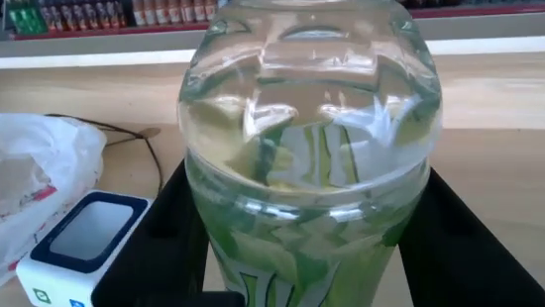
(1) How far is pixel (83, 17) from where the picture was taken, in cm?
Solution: Roughly 194.6 cm.
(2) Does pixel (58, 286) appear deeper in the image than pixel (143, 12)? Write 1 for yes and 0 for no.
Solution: 0
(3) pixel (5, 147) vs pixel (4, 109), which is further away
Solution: Pixel (4, 109).
